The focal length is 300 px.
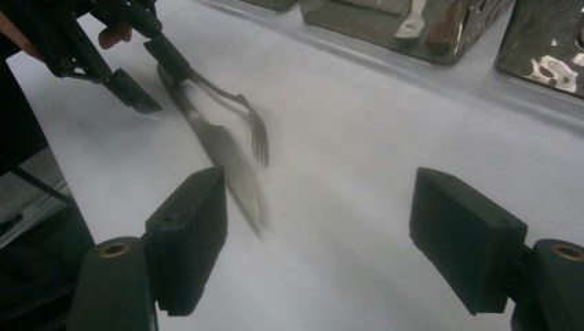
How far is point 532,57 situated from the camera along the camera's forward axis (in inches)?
6.84

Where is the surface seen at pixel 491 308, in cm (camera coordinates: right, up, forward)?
(4.8, -3.4, 7.2)

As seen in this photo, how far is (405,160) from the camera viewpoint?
0.589 feet

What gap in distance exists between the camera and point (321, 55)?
254 millimetres

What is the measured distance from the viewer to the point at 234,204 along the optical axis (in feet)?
0.63

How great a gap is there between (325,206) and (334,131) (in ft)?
0.18

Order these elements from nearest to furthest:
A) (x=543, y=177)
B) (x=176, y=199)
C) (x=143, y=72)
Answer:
(x=176, y=199) < (x=543, y=177) < (x=143, y=72)

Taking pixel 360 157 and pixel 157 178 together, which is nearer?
pixel 360 157

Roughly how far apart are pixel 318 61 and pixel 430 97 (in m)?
0.10

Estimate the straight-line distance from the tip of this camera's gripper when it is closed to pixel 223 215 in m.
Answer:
0.04

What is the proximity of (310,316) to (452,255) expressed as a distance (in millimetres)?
89

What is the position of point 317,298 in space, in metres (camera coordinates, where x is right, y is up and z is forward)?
(0.013, -0.066, 0.149)

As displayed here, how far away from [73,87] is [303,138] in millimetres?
289

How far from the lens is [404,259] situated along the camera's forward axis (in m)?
0.15

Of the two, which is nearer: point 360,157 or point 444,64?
point 360,157

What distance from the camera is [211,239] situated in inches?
3.23

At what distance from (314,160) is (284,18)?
0.18 meters

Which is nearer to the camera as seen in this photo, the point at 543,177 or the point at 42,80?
the point at 543,177

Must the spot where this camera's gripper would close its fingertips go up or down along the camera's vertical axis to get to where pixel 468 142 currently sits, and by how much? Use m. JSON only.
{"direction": "up", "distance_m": 0.020}

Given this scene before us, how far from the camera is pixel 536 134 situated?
6.62 inches

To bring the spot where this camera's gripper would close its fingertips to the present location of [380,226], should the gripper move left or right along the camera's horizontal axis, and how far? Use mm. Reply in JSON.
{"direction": "right", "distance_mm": 39}

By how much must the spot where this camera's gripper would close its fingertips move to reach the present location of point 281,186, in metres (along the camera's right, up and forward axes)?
(-0.015, -0.007, 0.079)

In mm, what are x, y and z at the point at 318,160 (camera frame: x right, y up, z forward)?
(18, 3, 195)

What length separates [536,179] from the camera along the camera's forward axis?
0.506ft

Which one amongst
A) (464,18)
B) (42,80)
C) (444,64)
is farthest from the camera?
(42,80)

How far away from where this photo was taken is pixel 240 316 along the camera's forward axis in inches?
6.06

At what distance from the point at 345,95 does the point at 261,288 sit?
0.14 metres
